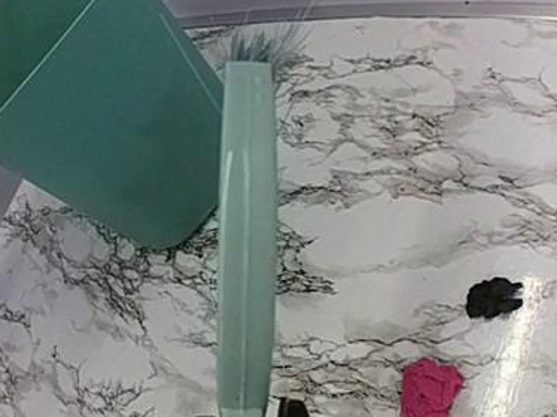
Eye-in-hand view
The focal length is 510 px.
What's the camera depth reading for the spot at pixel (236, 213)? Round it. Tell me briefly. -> Approximately 8 centimetres.
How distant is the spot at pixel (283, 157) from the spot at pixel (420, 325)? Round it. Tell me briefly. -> Around 23 centimetres.
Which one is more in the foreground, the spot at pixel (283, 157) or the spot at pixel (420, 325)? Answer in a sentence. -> The spot at pixel (420, 325) is closer to the camera.
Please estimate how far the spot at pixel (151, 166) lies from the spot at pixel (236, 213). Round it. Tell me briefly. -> roughly 37 centimetres
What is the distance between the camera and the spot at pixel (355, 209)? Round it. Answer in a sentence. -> The camera is 47 centimetres from the spot at pixel (355, 209).
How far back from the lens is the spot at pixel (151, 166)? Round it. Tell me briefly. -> Maybe 44 centimetres.
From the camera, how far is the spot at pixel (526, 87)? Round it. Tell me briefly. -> Depth: 44 centimetres.
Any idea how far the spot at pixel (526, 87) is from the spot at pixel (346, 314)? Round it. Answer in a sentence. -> The distance is about 27 centimetres.
